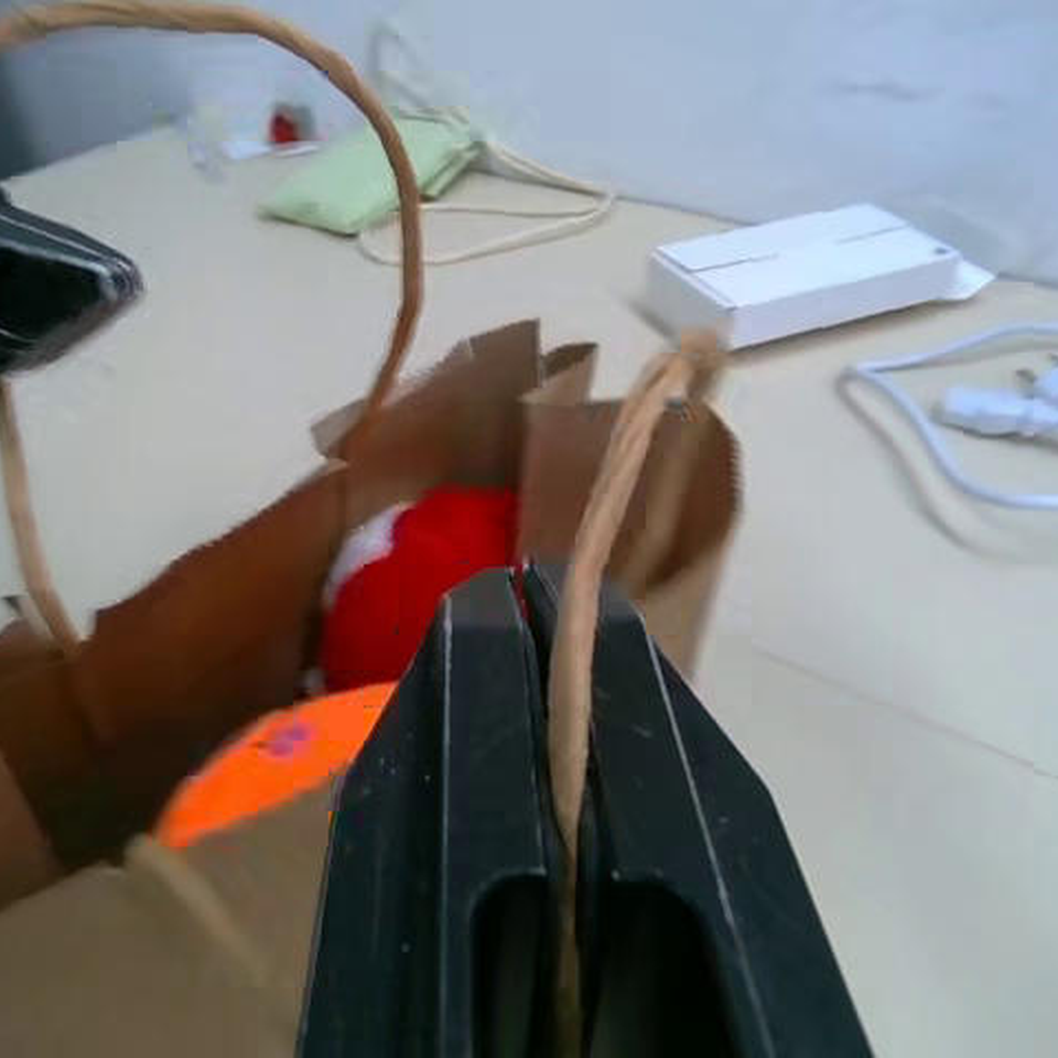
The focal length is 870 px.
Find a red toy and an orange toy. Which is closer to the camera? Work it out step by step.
Red toy: at (393, 571), depth ≈ 25.9 cm
Orange toy: at (305, 743), depth ≈ 20.5 cm
Comparison: 20.5 < 25.9
Closer: orange toy
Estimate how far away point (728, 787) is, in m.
0.06
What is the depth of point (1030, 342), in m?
0.49
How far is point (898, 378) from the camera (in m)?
0.48
